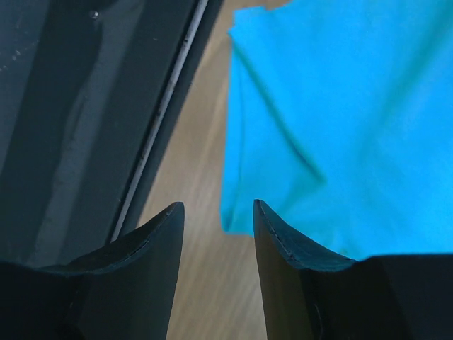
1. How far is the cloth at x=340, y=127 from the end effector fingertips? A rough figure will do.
It measures 105 millimetres.
